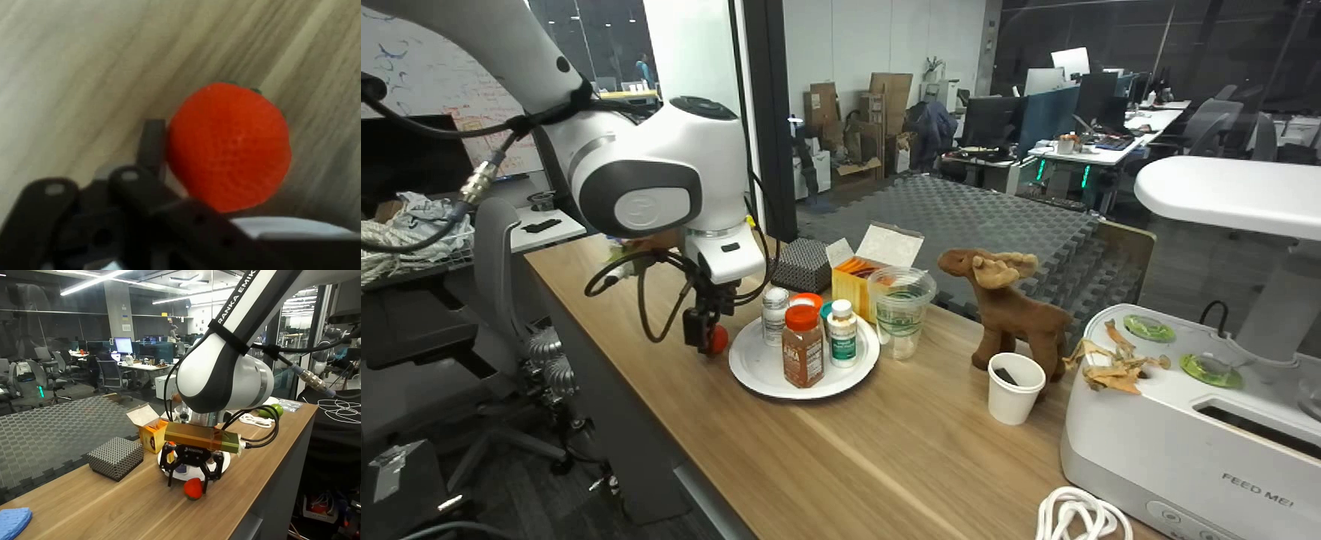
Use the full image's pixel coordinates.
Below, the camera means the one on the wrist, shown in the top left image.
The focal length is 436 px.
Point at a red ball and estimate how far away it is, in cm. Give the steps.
Position in the image: (228, 147)
Endpoints: (175, 115), (283, 179)
Apparent size = √((283 − 175)² + (179 − 115)²) = 126 px
Physical size ≈ 4.4 cm
Distance from the camera = focal length × physical size / apparent size = 436 × 4.4 / 126 = 15.2 cm
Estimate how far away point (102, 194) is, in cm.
11.7
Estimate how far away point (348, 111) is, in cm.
19.0
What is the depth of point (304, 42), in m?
0.18
